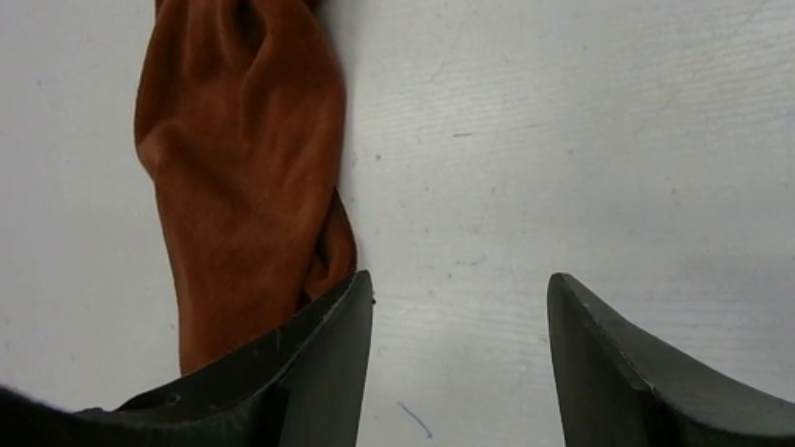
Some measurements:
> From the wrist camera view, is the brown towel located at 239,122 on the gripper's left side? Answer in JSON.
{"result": true}
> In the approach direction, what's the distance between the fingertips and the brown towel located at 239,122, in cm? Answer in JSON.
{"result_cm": 17.1}
